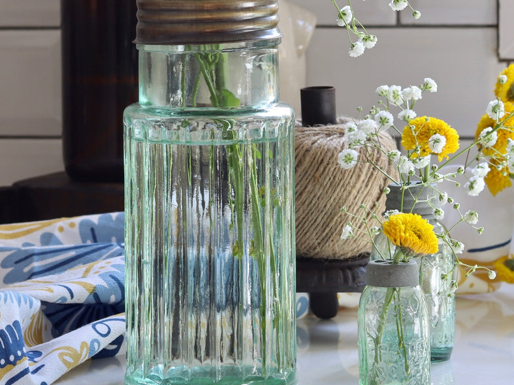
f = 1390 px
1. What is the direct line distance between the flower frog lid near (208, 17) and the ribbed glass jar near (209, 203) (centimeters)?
9.2
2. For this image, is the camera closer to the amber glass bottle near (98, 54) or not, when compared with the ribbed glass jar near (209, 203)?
No.
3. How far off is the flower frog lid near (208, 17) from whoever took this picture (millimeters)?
673
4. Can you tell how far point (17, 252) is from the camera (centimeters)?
81.9
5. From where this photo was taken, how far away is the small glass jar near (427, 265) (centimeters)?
74.2
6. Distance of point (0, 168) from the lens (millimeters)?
1048
